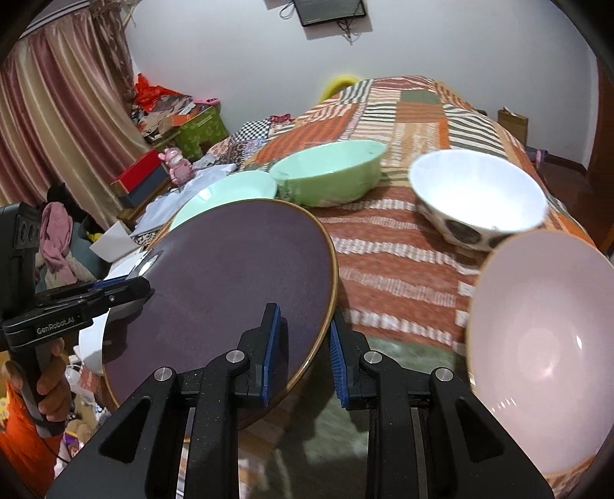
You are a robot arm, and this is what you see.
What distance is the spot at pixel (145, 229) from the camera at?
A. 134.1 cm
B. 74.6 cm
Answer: B
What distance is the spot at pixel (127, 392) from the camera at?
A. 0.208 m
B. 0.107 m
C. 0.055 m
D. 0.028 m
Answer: B
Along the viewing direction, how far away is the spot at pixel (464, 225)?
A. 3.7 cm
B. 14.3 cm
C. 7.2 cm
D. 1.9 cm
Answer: B
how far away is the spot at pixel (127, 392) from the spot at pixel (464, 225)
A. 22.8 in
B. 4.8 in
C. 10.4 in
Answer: C
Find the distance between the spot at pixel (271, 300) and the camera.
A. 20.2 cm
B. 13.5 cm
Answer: B
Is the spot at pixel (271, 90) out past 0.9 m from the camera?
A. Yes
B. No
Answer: A
